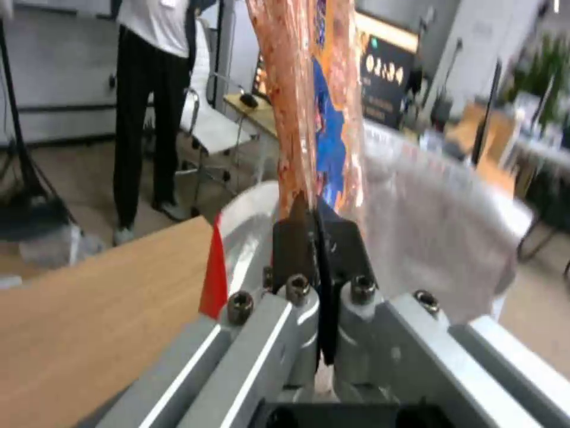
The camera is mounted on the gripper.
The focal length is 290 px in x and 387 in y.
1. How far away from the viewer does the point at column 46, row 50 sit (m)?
1.905 meters
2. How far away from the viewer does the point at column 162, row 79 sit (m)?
1.577 meters
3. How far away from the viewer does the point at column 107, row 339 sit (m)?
0.455 meters
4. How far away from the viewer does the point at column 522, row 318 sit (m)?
2.331 meters
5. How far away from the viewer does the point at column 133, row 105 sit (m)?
1.538 meters
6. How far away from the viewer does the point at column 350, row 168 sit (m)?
0.167 meters
